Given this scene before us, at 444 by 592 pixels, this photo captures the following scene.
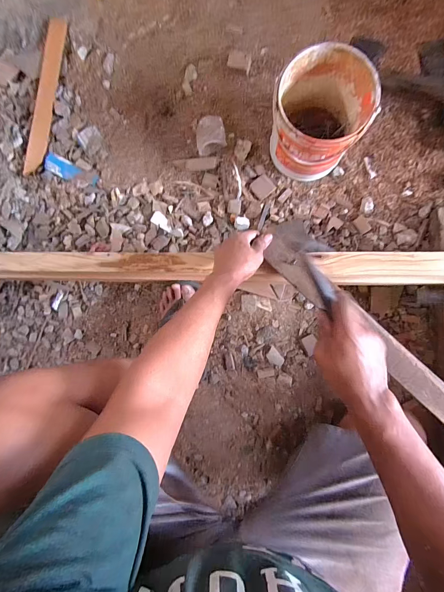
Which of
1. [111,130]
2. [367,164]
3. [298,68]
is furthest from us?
[111,130]

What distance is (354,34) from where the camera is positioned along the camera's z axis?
0.696m

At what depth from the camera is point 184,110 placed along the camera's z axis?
759 millimetres

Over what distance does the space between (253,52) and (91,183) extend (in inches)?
20.46

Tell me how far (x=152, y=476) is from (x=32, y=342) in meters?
0.712

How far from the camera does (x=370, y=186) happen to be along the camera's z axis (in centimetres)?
70.1

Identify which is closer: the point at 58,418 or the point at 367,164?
the point at 58,418

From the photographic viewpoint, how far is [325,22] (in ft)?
2.258

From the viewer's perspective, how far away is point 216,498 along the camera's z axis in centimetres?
71.1

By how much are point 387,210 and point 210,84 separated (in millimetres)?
533

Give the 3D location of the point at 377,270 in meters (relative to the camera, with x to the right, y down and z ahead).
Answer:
(0.298, -0.050, 0.564)

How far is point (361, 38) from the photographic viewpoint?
0.701 m

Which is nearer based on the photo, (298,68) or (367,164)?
(298,68)

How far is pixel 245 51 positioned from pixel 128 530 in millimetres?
905

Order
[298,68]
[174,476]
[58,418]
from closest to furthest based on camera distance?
[58,418] → [174,476] → [298,68]

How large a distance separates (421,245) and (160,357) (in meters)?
0.648

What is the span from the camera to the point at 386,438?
1.179 feet

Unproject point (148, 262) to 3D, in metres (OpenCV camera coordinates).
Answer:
(-0.157, -0.071, 0.630)

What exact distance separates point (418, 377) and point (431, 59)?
68.5 cm

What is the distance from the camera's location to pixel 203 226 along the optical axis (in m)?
0.746

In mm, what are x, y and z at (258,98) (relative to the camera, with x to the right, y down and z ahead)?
(90, -481, 718)

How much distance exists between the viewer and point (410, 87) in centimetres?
66.8
